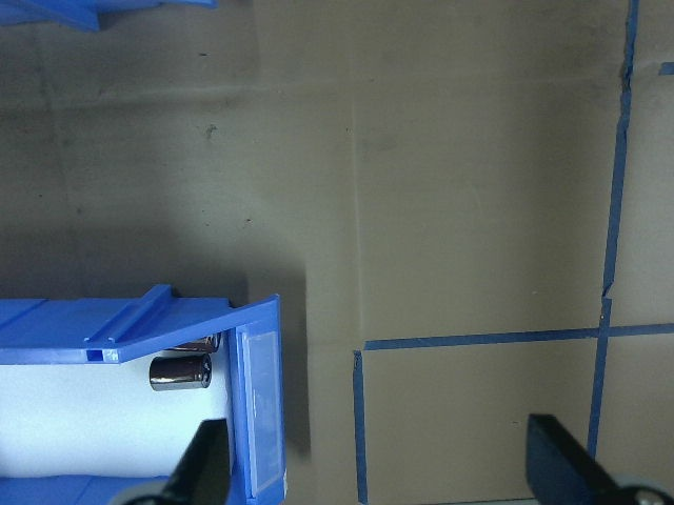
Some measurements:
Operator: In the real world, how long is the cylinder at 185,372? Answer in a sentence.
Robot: Tip to tip, the cylinder at 185,372 measures about 2.0 in.
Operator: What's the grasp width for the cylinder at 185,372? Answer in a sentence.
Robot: A grasp on the cylinder at 185,372 requires a jaw opening of about 1.1 in.
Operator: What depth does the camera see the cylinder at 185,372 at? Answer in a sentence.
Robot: The camera sees the cylinder at 185,372 at a depth of 16.6 in.
